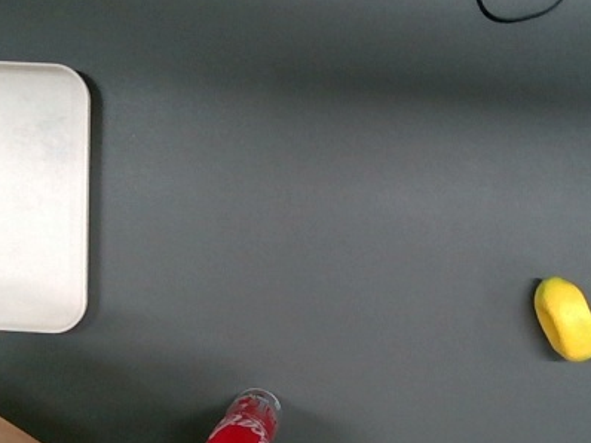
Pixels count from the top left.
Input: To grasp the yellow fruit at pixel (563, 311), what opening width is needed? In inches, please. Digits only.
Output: 1.9
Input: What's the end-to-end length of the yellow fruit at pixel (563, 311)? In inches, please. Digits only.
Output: 3.3
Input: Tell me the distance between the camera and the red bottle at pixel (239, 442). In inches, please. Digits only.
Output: 18.6
